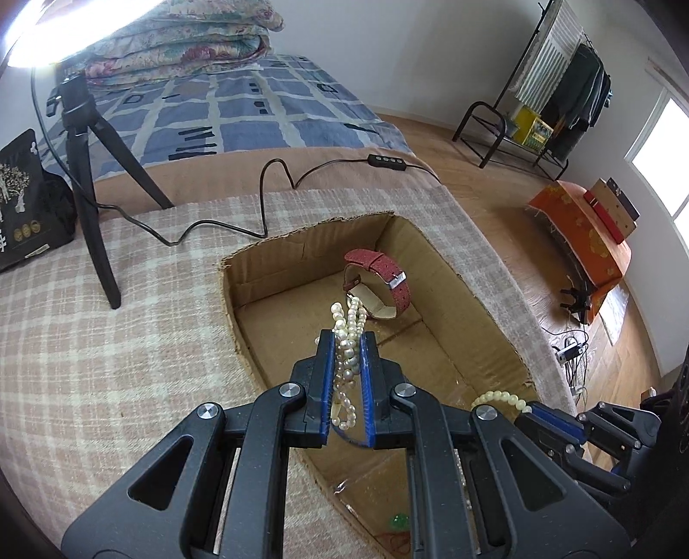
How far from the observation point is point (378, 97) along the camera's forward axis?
54.12 inches

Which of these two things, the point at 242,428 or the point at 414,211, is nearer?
the point at 242,428

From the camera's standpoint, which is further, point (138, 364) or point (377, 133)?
point (377, 133)

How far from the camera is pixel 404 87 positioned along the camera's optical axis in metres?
1.34

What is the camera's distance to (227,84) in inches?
21.26

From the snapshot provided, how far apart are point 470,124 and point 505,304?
6.430 ft

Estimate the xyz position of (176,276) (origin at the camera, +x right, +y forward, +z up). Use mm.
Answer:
(-152, 205, -4)

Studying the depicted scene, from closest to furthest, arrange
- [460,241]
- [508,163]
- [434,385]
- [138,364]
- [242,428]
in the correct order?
[242,428] → [138,364] → [434,385] → [460,241] → [508,163]

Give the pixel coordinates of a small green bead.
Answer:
(398, 521)

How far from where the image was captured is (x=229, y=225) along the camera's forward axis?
0.25 meters

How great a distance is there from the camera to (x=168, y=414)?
140 millimetres

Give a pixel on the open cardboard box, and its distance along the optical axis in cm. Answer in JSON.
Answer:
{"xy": [276, 275], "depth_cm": 20.4}

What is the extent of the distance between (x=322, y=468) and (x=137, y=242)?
26.5 centimetres

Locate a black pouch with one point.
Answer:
(24, 202)

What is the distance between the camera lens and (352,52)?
106.8 cm

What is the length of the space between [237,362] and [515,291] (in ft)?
1.08

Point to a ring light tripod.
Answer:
(86, 181)

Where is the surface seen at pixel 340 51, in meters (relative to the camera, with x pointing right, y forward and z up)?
(-0.023, 1.044, 1.161)

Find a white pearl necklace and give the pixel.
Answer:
(350, 344)

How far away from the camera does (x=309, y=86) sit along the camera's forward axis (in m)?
0.66

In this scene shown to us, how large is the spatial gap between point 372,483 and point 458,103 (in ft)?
6.97

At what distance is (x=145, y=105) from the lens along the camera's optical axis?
40.4cm
